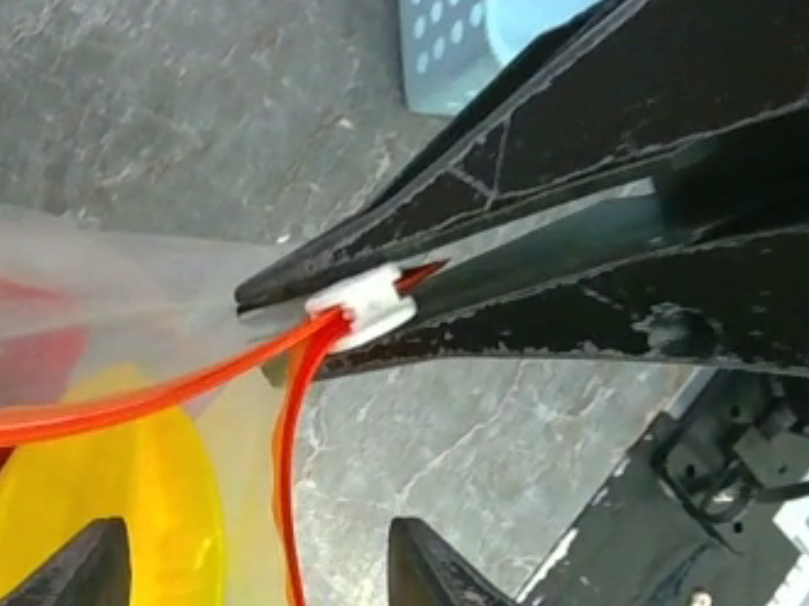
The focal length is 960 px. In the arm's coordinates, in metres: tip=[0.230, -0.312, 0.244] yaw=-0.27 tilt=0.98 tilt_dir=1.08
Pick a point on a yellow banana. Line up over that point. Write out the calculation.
Yellow banana: pixel (172, 563)
Going straight down, the gripper lands at: (157, 518)
Error right in the picture ≈ 0.004 m
Error up in the picture ≈ -0.010 m
Picture right, in the arm's axes = (cos(yaw), sin(yaw)) = (cos(-0.27), sin(-0.27)) = (0.964, -0.267)
Picture up, in the arm's axes = (-sin(yaw), cos(yaw)) = (0.267, 0.964)
Move = error right * picture right + error up * picture up = 0.004 * (0.964, -0.267) + (-0.010) * (0.267, 0.964) = (0.001, -0.011) m
Target = tip + move = (0.230, -0.312) + (0.001, -0.011) = (0.231, -0.323) m
Length of the move = sqrt(0.001^2 + (-0.011)^2) = 0.011 m
Lined up already (within 0.02 m)? 0.011 < 0.02, so yes
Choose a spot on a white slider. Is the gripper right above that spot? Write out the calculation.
White slider: pixel (358, 301)
Going straight down, the gripper lands at: (157, 518)
Error right in the picture ≈ 0.014 m
Error up in the picture ≈ 0.036 m
Picture right, in the arm's axes = (cos(yaw), sin(yaw)) = (cos(-0.27), sin(-0.27)) = (0.964, -0.267)
Picture up, in the arm's axes = (-sin(yaw), cos(yaw)) = (0.267, 0.964)
Move = error right * picture right + error up * picture up = 0.014 * (0.964, -0.267) + 0.036 * (0.267, 0.964) = (0.023, 0.031) m
Target = tip + move = (0.230, -0.312) + (0.023, 0.031) = (0.253, -0.281) m
Length of the move = sqrt(0.023^2 + 0.031^2) = 0.039 m
Lined up (within 0.02 m)? 0.039 >= 0.02, so no
